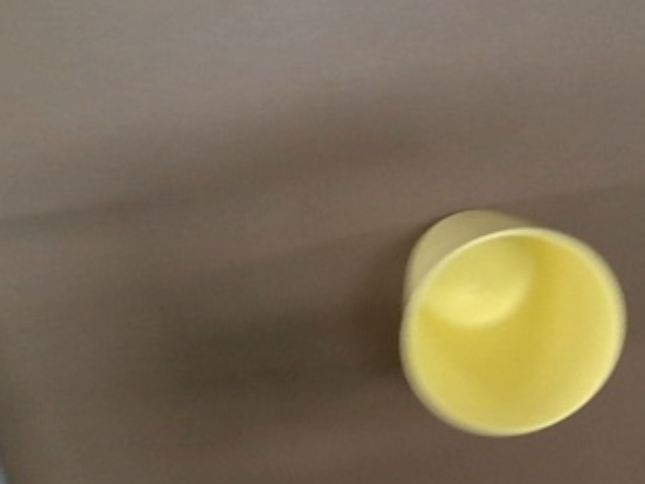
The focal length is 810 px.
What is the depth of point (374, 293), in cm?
36.2
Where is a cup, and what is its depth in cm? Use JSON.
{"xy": [512, 336], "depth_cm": 35.2}
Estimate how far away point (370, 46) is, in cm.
32.6
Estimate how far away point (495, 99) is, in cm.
33.6
